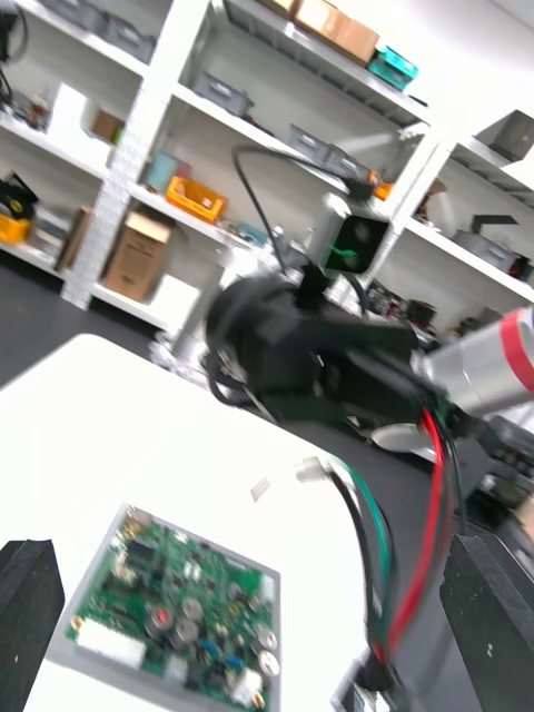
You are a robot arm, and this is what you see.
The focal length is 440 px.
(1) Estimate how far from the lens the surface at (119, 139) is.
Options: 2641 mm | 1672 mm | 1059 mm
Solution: 2641 mm
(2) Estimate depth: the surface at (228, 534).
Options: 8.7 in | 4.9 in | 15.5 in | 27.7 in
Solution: 27.7 in
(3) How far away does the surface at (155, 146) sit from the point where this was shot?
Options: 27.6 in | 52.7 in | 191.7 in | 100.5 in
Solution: 100.5 in
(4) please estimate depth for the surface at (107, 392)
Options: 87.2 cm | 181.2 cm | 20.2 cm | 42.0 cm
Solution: 87.2 cm
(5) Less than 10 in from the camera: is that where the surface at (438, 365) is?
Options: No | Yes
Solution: No
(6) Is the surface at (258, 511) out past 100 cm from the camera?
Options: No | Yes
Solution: No
